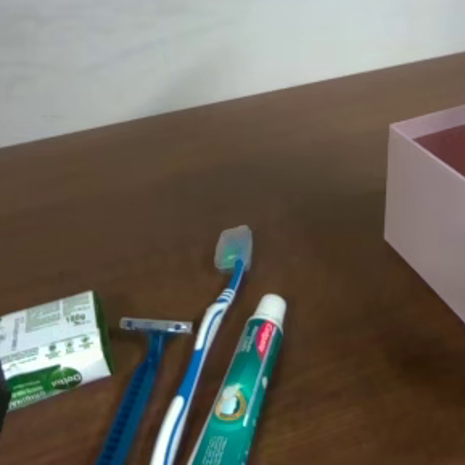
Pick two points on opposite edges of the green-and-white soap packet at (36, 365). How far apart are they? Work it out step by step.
True span ≈ 5.3 cm
Edge pixels: (19, 312), (47, 396)
Span in pixels = sqrt((47 - 19)^2 + (396 - 312)^2) = 89 px
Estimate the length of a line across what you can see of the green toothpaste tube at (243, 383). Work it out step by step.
True span ≈ 2.1 cm
Edge pixels: (226, 376), (264, 392)
Span in pixels = sqrt((264 - 226)^2 + (392 - 376)^2) = 41 px
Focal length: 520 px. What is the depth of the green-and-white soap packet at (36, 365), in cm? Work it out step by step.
Depth = focal length * true span / span in pixels = 520 * 5.3 / 89 = 31.0 cm
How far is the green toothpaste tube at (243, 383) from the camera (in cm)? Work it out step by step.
Depth = focal length * true span / span in pixels = 520 * 2.1 / 41 = 26.6 cm
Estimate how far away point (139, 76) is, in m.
0.594
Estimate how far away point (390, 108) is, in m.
0.576
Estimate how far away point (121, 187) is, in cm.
48.7
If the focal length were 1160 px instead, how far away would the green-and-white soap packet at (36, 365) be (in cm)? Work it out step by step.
Depth = focal length * true span / span in pixels = 1160 * 5.3 / 89 = 69.1 cm
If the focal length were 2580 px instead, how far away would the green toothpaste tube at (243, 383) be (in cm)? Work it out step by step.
Depth = focal length * true span / span in pixels = 2580 * 2.1 / 41 = 132.1 cm
